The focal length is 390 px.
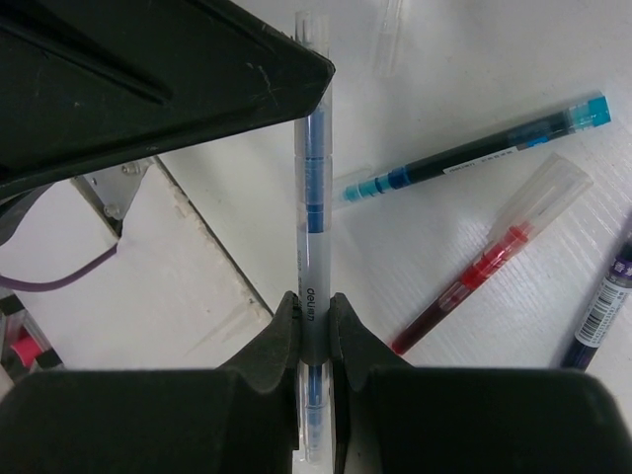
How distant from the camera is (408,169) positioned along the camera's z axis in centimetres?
17.4

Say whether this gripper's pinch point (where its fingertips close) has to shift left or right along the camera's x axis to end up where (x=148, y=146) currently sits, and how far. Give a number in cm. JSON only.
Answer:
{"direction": "left", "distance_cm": 3.5}

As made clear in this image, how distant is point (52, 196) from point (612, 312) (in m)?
0.48

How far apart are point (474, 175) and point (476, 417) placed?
0.15 metres

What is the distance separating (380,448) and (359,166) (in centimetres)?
16.9

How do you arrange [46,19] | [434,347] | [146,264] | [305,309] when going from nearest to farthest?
[46,19] → [305,309] → [434,347] → [146,264]

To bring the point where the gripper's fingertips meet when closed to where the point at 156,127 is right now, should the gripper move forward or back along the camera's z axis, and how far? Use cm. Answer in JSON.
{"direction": "back", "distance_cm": 6.5}

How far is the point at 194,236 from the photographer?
0.29 metres

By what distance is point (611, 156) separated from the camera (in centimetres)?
13.6

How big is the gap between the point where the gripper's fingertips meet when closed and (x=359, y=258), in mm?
71

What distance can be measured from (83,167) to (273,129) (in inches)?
5.62

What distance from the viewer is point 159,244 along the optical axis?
321 millimetres

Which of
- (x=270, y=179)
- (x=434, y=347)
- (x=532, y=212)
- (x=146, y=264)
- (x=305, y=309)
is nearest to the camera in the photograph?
(x=305, y=309)

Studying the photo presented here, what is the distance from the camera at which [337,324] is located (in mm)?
106

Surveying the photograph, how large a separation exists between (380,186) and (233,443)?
0.16 m

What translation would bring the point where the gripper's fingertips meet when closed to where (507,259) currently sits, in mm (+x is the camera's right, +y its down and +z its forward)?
(81, -15, 16)

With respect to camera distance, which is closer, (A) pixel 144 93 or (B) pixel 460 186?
(A) pixel 144 93

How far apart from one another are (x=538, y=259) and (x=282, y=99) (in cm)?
13.2

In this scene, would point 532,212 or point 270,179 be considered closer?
point 532,212

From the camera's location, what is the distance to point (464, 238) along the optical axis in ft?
0.58

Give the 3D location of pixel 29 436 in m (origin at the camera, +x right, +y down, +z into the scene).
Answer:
(-0.023, 0.016, 0.031)

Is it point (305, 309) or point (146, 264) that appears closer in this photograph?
point (305, 309)

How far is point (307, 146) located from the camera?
0.320 ft

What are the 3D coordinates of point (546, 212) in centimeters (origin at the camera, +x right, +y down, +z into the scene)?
(8.8, -1.0, 15.0)

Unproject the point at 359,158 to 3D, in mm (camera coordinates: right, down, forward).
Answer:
(19, -40, 192)

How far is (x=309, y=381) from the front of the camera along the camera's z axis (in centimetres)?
12.7

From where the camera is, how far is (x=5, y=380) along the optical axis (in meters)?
0.78
